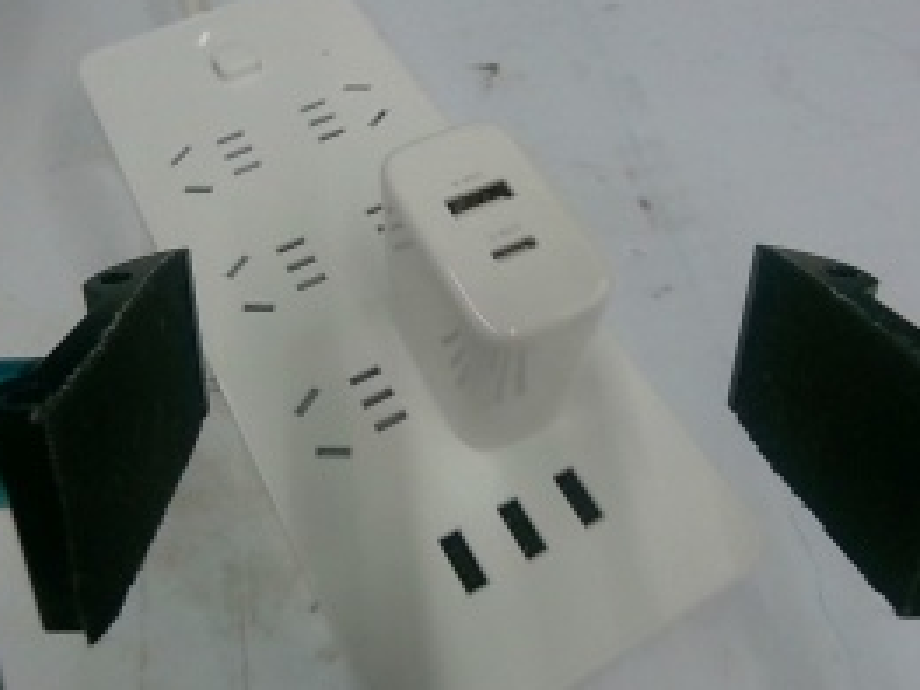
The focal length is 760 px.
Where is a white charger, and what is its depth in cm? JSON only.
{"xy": [498, 278], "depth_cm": 12.9}
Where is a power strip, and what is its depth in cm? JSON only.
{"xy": [508, 558], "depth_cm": 15.4}
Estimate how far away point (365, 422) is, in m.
0.169
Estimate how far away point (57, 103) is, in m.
0.260
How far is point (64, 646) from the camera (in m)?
0.175
